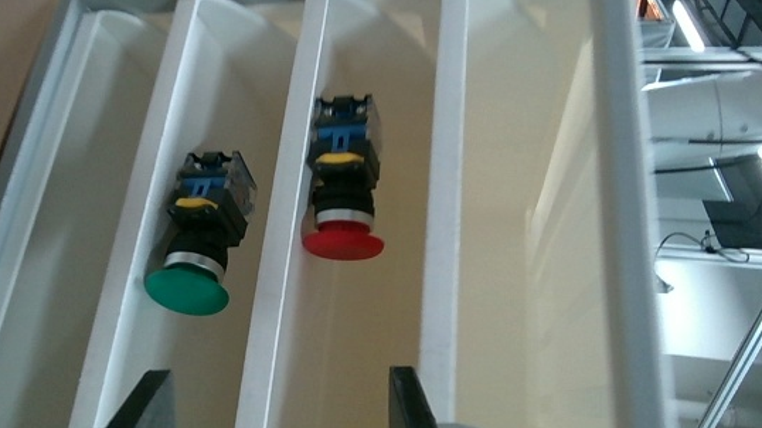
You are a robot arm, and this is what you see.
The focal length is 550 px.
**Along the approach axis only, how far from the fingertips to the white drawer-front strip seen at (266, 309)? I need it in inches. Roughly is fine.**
Looks like 2 inches.

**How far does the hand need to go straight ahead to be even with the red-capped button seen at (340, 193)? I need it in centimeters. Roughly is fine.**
Roughly 8 centimeters ahead of the tips.

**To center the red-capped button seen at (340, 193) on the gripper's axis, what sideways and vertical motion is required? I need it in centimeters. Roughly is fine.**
Move the gripper 2 centimeters to the right and 5 centimeters up.

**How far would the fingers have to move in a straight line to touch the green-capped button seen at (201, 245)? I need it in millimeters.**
That's about 95 millimeters.

